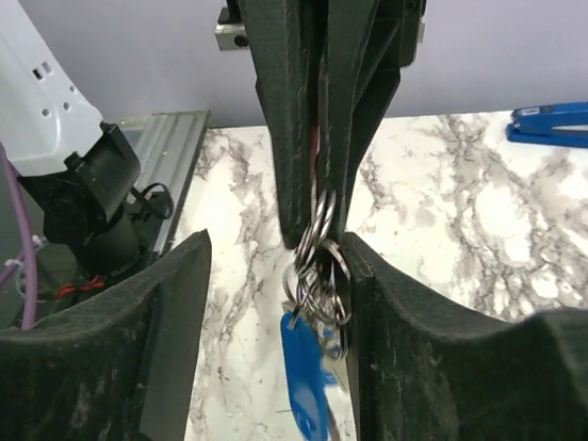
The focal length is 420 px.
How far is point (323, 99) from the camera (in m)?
0.11
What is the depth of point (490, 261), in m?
0.40
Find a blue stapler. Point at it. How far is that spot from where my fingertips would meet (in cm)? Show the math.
Where the fingertips would meet: at (271, 238), depth ≈ 14.9 cm
Blue stapler: at (545, 124), depth ≈ 50.6 cm
Forward = object depth - fingertip depth = 50.6 - 14.9 = 35.7 cm
Right of the fingertips ≈ 31.8 cm
Down from the fingertips ≈ -9.5 cm
Straight-line distance = sqrt(forward^2 + right^2 + down^2) = sqrt(35.7^2 + 31.8^2 + (-9.5)^2) = 48.7 cm
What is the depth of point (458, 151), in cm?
52.3
